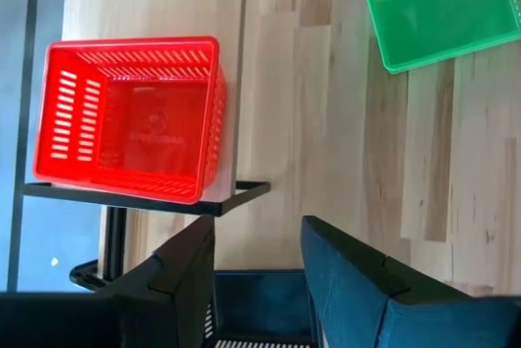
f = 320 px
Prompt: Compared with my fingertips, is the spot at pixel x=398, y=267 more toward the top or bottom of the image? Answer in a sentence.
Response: The spot at pixel x=398, y=267 is nearer the bottom of the image than the fingertips.

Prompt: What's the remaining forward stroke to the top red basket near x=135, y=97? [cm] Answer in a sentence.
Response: The remaining forward travel before the fingers are even with the top red basket near x=135, y=97 is 20.8 centimeters.

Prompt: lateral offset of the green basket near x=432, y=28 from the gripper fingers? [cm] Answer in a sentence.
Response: Seen from the wrist camera, the green basket near x=432, y=28 is offset from the fingertips by 20.9 centimeters to the right.

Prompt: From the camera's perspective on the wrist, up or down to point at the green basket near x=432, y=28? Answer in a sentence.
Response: In this camera frame, the fingers aim at the green basket near x=432, y=28 once they move up.

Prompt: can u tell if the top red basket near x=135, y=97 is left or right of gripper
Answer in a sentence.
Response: To reach the top red basket near x=135, y=97, the hand has to go left.

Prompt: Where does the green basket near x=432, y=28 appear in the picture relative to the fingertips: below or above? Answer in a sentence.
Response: The green basket near x=432, y=28 appears above the fingertips in the picture.

